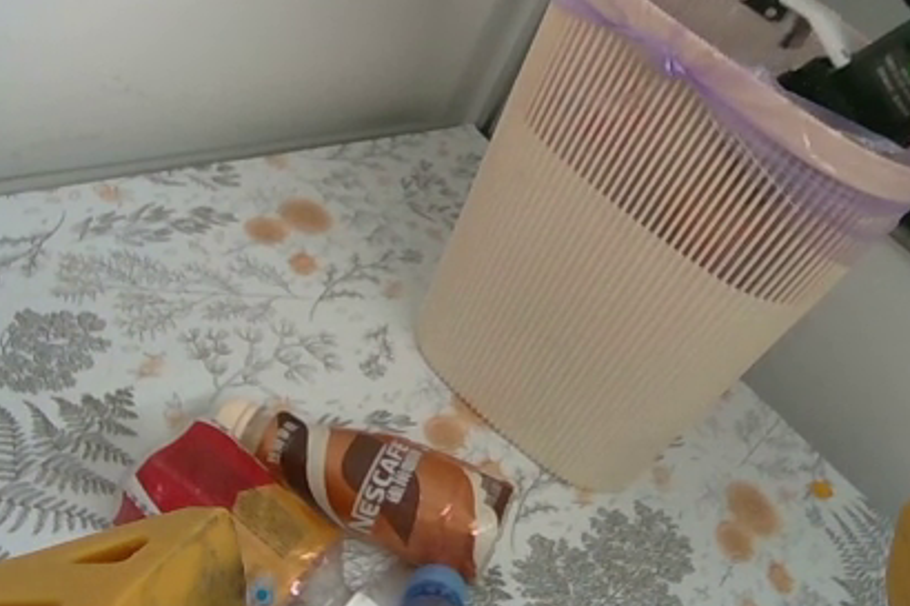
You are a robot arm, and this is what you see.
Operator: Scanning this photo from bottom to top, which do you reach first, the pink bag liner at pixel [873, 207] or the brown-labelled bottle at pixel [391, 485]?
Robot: the brown-labelled bottle
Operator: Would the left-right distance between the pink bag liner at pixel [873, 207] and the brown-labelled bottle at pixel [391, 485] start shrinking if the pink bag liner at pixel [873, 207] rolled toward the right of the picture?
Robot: no
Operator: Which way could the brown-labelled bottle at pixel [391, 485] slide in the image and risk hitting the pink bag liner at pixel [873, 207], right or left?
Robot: right
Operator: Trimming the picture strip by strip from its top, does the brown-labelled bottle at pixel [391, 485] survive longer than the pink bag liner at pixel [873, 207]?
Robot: yes
